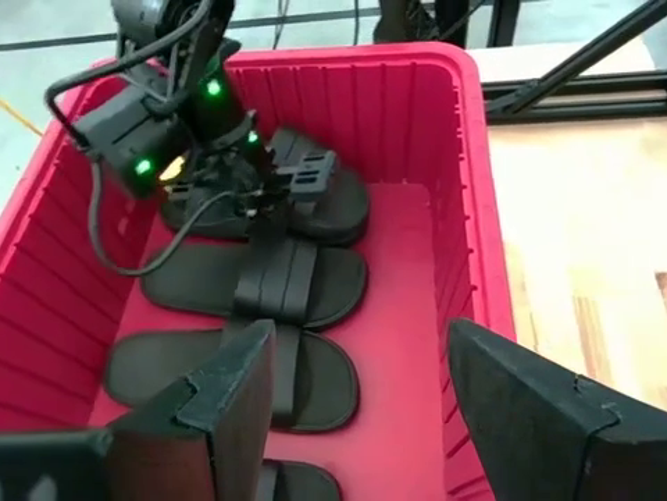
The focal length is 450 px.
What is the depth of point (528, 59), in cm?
71.6
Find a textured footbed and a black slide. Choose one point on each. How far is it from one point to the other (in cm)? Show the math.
Textured footbed: pixel (154, 355), depth ≈ 49.7 cm
Black slide: pixel (281, 279), depth ≈ 50.0 cm
Offset across the image ≈ 16.4 cm
Depth offset = 50.0 - 49.7 = 0.3 cm
Distance = √(offset across the image² + depth offset²) = √(16.4² + 0.3²) = 16.4 cm
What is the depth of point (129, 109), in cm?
33.5
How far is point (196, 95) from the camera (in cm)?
35.7
